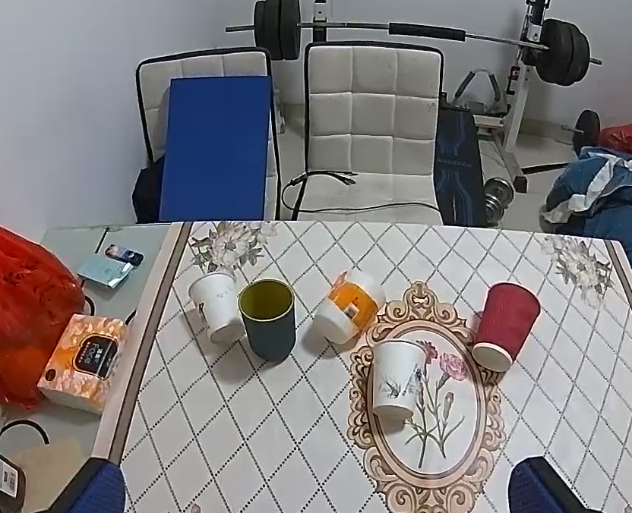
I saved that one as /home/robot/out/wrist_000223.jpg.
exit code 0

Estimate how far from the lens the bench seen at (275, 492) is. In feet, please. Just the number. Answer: 1.7
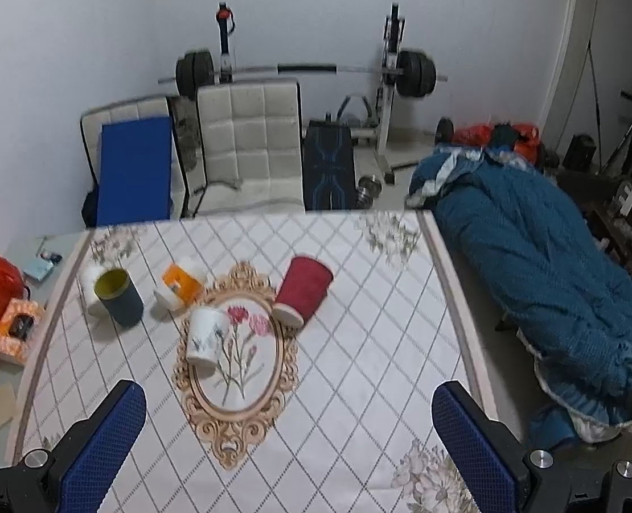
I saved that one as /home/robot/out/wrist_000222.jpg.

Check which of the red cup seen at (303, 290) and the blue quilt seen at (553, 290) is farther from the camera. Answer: blue quilt
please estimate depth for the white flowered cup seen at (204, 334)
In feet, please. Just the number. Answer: 1.8
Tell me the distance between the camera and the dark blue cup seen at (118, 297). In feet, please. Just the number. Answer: 1.8
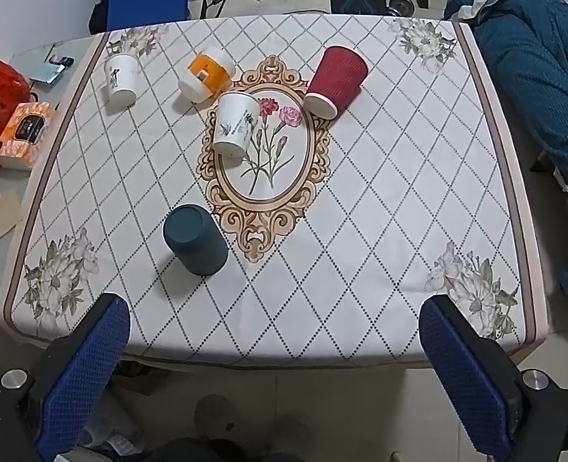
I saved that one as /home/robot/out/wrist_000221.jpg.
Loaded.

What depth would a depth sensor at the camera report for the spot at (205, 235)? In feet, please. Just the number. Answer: 1.5
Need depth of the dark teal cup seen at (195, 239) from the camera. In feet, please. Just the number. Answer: 1.5
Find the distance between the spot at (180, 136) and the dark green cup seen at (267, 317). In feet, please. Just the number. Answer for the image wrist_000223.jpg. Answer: 2.7
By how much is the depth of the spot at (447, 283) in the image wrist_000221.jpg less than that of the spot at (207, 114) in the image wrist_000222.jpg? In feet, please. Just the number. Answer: 2.4
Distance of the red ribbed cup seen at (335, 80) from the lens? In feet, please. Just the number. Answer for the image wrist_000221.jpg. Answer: 1.9
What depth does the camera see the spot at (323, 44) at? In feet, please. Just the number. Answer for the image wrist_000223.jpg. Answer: 4.1
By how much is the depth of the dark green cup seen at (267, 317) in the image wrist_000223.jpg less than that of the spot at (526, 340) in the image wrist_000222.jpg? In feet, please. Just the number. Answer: 1.6
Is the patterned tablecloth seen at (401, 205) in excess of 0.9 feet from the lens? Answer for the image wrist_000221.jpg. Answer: Yes
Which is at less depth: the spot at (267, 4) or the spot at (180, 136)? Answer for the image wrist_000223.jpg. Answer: spot at (180, 136)
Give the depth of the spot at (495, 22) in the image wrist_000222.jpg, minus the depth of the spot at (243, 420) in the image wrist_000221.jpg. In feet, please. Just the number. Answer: 2.5
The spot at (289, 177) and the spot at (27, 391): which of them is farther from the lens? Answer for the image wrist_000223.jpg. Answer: spot at (289, 177)
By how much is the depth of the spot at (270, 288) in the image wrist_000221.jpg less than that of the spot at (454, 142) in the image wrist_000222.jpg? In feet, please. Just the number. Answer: 5.7
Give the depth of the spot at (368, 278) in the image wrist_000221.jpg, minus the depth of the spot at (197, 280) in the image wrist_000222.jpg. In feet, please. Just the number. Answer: -0.3
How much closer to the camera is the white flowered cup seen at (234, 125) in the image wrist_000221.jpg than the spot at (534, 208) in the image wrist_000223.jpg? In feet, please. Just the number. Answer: 4.8
